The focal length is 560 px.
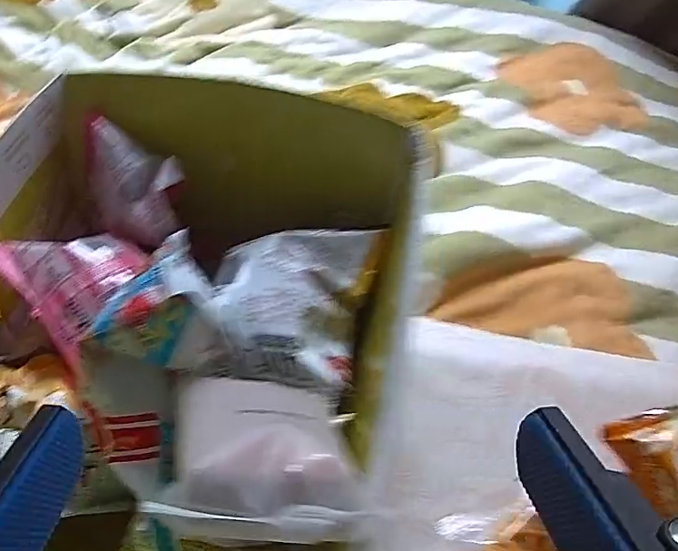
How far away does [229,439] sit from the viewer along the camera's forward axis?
0.199 m

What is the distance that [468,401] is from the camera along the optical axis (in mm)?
356

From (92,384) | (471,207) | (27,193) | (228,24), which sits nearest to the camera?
(92,384)

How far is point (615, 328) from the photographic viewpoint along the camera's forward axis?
61.4cm

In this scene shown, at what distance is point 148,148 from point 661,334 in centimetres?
61.4

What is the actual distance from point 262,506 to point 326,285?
0.519ft

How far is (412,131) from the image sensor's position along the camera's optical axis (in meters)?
0.323

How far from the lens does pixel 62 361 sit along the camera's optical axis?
28.7 cm

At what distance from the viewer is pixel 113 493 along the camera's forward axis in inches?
10.52

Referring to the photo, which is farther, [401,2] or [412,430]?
[401,2]

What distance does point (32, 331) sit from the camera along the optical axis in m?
0.290

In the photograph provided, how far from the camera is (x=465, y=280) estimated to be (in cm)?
63.1

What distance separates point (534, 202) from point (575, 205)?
67mm

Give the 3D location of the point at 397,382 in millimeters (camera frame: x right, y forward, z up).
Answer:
(24, 228, -44)

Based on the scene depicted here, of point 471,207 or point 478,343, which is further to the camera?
point 471,207

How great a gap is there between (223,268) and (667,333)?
567mm

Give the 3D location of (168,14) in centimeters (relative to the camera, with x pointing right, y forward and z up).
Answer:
(-31.3, 92.7, 48.8)

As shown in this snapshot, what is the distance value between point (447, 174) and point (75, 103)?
0.518 meters

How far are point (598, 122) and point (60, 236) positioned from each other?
828mm

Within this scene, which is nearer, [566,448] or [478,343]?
[566,448]

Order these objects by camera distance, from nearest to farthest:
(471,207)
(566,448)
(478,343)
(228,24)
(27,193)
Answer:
1. (566,448)
2. (27,193)
3. (478,343)
4. (471,207)
5. (228,24)

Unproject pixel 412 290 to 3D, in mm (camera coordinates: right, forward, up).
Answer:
(34, 253, -7)

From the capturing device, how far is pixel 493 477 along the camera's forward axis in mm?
324
